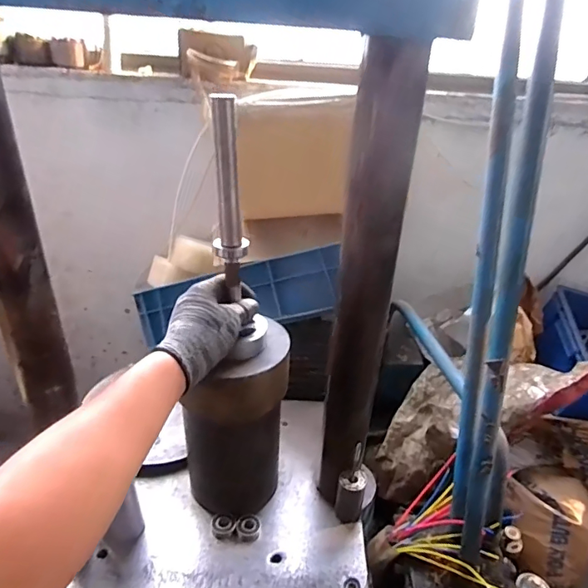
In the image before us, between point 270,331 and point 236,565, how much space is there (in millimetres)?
305

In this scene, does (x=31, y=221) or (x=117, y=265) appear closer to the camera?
(x=31, y=221)

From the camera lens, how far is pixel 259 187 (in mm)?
920

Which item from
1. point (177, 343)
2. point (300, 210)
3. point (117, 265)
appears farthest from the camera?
point (117, 265)

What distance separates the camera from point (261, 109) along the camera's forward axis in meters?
0.86

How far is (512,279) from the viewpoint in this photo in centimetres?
52.6

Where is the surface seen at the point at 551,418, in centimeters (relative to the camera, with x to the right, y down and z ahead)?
(57.4, 27.8, 103.4)

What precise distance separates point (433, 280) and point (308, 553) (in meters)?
0.76

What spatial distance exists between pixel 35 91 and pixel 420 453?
1.02 metres

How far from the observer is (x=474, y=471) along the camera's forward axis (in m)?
0.61

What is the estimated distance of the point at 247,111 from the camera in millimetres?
862

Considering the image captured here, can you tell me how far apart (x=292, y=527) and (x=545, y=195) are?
0.94m

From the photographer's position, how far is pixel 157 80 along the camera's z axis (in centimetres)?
101.1

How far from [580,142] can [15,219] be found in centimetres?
110.3

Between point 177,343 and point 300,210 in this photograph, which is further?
point 300,210

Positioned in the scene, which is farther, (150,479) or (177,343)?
(150,479)

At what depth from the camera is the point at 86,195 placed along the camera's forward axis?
44.65 inches

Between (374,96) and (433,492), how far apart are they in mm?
596

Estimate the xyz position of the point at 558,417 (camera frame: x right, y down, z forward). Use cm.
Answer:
(58.7, 27.5, 103.1)

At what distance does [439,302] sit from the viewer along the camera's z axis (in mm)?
1200

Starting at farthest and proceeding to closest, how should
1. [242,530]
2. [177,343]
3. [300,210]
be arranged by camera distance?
[300,210], [242,530], [177,343]

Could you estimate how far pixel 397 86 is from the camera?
1.455ft

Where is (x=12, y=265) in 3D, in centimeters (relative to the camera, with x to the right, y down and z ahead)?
(-30.3, -2.9, 53.6)
